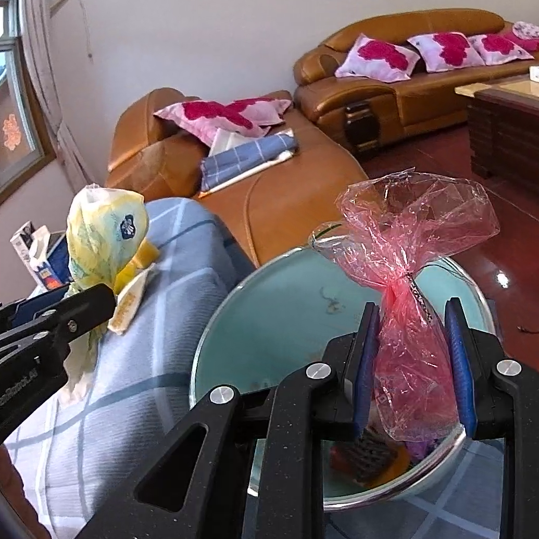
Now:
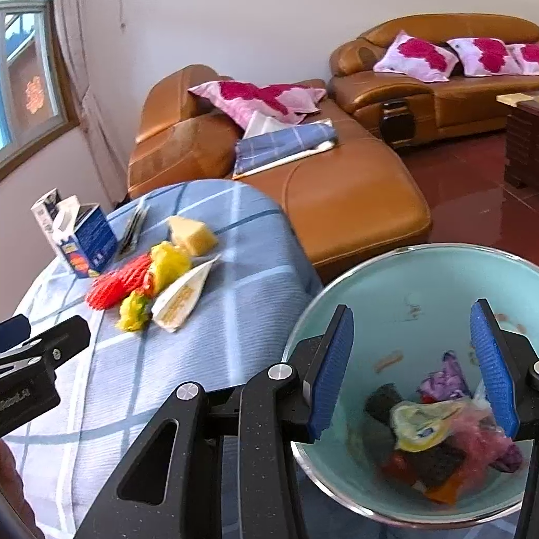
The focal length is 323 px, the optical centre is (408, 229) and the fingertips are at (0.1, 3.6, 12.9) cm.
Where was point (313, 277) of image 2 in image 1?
[240, 277]
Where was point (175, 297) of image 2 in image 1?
[121, 304]
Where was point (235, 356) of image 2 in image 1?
[158, 348]
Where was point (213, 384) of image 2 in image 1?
[141, 373]
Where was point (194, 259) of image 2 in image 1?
[141, 270]
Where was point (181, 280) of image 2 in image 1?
[125, 289]
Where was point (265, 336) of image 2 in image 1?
[182, 330]
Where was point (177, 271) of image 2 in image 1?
[124, 282]
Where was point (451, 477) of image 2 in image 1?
[385, 469]
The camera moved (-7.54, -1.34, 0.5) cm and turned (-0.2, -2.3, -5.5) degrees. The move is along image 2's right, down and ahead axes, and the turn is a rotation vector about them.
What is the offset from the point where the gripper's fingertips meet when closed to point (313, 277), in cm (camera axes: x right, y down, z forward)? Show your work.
In image 1: (240, 277)
Lens distortion: too large to triangulate
Estimated depth ≈ 29.2 cm
Right of the camera ≈ -8.9 cm
Down from the camera ≈ 4.5 cm
Offset = (right, down, depth) − fingertips = (-8.9, 4.5, 29.2) − (0.1, 3.6, 12.9) = (-9.0, 0.9, 16.3) cm
Between the fingers? no
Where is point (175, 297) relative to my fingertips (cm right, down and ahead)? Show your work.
In image 1: (121, 304)
Lens distortion: too large to triangulate
Estimated depth ≈ 21.5 cm
Right of the camera ≈ -19.6 cm
Down from the camera ≈ 5.7 cm
Offset = (right, down, depth) − fingertips = (-19.6, 5.7, 21.5) − (0.1, 3.6, 12.9) = (-19.7, 2.1, 8.6) cm
Between the fingers? no
